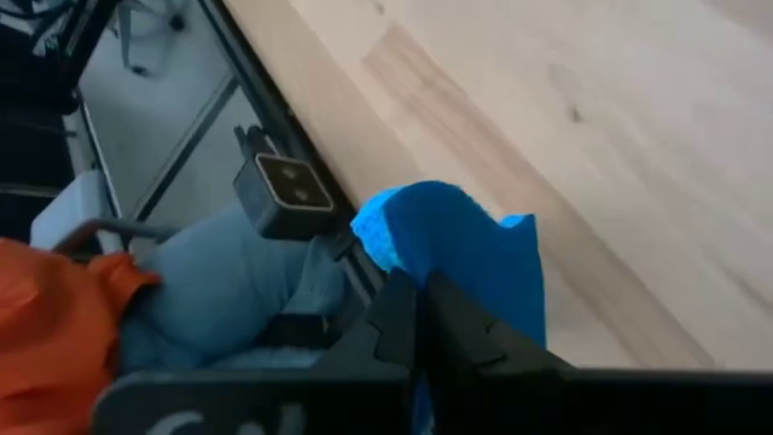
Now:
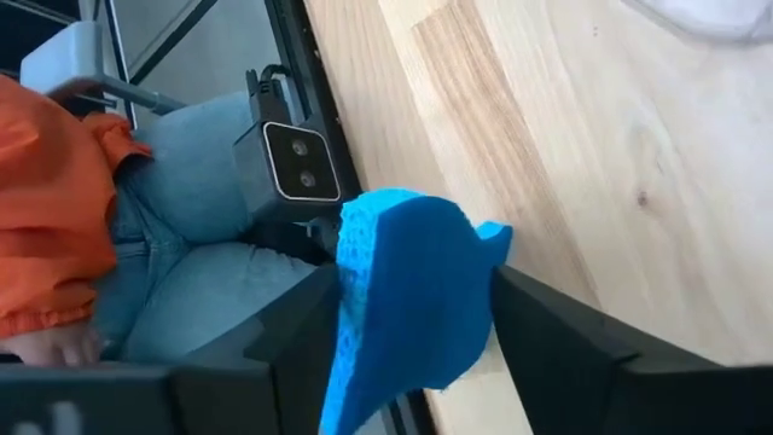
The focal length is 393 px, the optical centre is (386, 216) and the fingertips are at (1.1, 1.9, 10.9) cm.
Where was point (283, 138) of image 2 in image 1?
[274, 166]
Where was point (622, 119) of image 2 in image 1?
[540, 65]
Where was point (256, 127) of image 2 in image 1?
[249, 161]
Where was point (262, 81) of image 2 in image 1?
[249, 133]
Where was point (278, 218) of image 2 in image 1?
[282, 232]
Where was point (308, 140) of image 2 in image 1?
[296, 168]
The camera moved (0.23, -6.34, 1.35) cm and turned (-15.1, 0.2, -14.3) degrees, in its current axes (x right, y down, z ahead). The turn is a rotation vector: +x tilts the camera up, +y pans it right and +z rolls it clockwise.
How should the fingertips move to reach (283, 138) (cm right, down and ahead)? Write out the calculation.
Same point in image 1: (274, 166)
Lens distortion: small
Without the rotation = (274, 166) rotated by (15.1, -0.2, 14.3) degrees = (294, 26)
Disparity in y = 26 - 138 = -112 px
Pixels from centre = 26 - 216 = -190 px
Depth = (focal length * move down - pixels from centre * move ahead) / disparity = (393 * (-6.34) - (-190) * 1.35) / (-112) = (-2491.62 - (-256.5)) / (-112) = -2235.12 / (-112) = 20.0 cm
Right of the camera = (x - centre x) * depth / focal length = (283 - 386) * 20.0 / 393 = -5.2 cm
Down from the camera = (y - centre y) * depth / focal length = (138 - 216) * 20.0 / 393 = -4.0 cm
From the fingertips = (right, down, depth) - fingertips = (-5.2, -4.0, 20.0) - (1.1, 1.9, 10.9) = (-6.3, -5.9, 9.1) cm
Would closing now pinch that exact spot? no
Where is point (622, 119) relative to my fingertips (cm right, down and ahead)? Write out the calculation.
Same point in image 1: (540, 65)
Lens distortion: small
Without the rotation = (540, 65) rotated by (15.1, -0.2, 14.3) degrees = (610, -17)
Disparity in y = -17 - 119 = -136 px
Pixels from centre = -17 - 216 = -233 px
Depth = (focal length * move down - pixels from centre * move ahead) / disparity = (393 * (-6.34) - (-233) * 1.35) / (-136) = (-2491.62 - (-314.55)) / (-136) = -2177.07 / (-136) = 16.0 cm
Right of the camera = (x - centre x) * depth / focal length = (622 - 386) * 16.0 / 393 = 9.6 cm
Down from the camera = (y - centre y) * depth / focal length = (119 - 216) * 16.0 / 393 = -3.9 cm
From the fingertips = (right, down, depth) - fingertips = (9.6, -3.9, 16.0) - (1.1, 1.9, 10.9) = (8.5, -5.8, 5.1) cm
Would closing now pinch that exact spot? no
